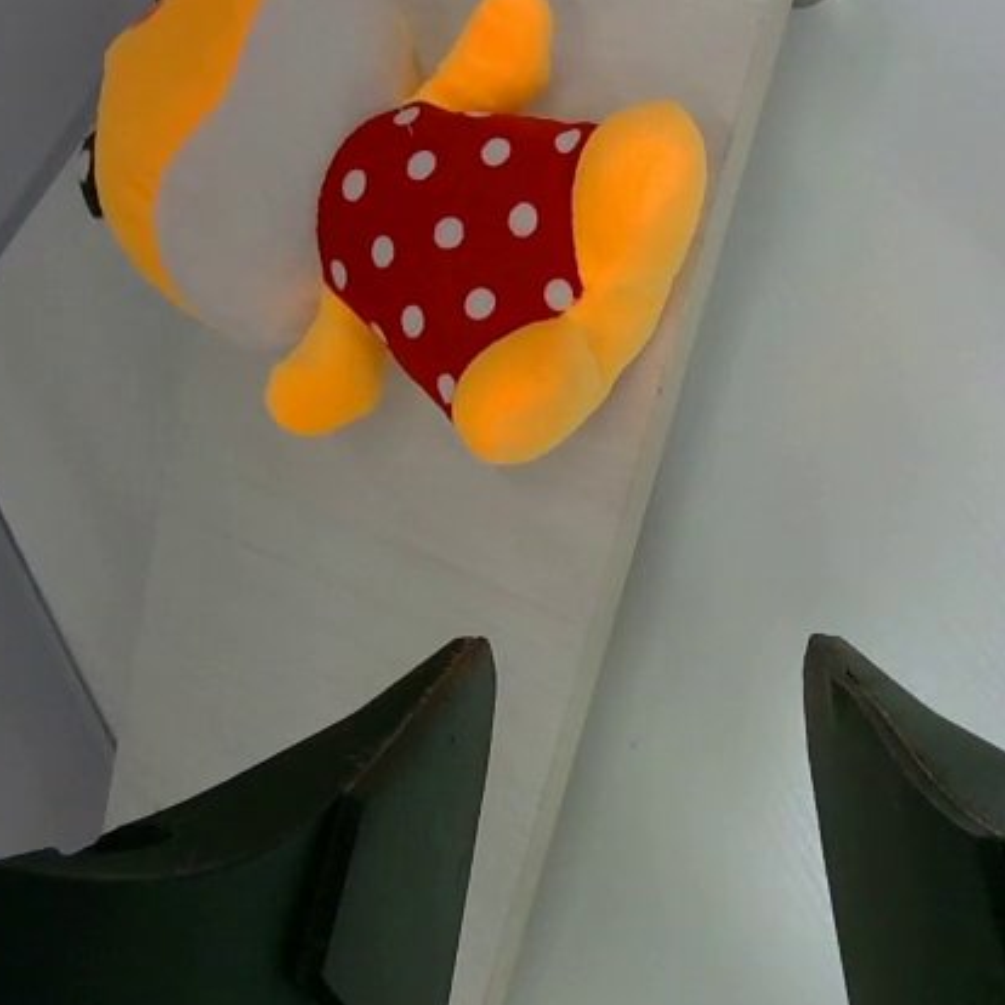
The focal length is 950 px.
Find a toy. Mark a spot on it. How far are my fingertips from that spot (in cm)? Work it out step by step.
Where the fingertips would meet: at (644, 662), depth ≈ 14.9 cm
Toy: at (343, 222), depth ≈ 24.7 cm
Forward = object depth - fingertip depth = 24.7 - 14.9 = 9.8 cm
Right of the fingertips ≈ -7.8 cm
Down from the fingertips ≈ -10.2 cm
Total distance = √(forward² + right² + down²) = √(9.8² + (-7.8)² + (-10.2)²) = 16.2 cm
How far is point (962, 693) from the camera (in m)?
0.317
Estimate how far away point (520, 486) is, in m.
0.308
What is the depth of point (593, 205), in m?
0.226
